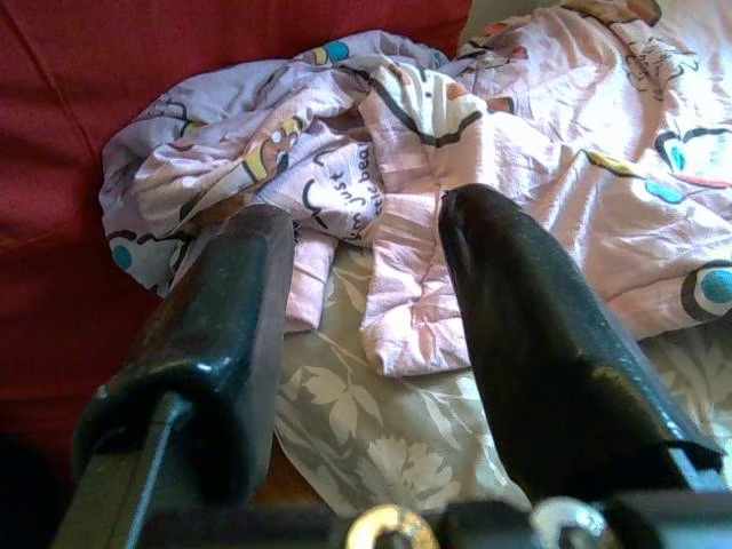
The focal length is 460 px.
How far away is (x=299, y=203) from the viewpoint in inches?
16.33

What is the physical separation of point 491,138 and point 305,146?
0.582ft

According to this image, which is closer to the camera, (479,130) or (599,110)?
(479,130)

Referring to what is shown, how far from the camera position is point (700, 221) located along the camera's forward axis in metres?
0.384

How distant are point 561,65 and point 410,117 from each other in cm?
33.0

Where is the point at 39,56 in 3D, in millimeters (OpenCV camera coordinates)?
(-274, -179, 390)

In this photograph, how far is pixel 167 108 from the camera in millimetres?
494

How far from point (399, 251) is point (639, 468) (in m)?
0.364

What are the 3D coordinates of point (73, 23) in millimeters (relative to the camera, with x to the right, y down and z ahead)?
(-244, -207, 389)

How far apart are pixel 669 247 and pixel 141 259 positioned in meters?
0.498

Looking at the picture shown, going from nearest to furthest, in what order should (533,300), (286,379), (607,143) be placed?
(533,300) < (286,379) < (607,143)

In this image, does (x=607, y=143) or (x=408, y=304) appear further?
(x=607, y=143)

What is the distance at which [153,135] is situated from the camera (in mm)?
487

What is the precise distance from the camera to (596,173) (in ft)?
1.407

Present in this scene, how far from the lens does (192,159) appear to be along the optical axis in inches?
16.03

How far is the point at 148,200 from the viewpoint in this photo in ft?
1.304

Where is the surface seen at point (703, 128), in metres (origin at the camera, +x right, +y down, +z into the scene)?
(0.410, -0.168, 0.548)

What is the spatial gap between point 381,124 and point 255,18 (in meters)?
0.206

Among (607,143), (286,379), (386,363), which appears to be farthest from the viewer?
(607,143)

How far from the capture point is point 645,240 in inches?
15.30

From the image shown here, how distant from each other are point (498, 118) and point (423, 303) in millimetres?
204

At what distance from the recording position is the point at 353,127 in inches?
18.34
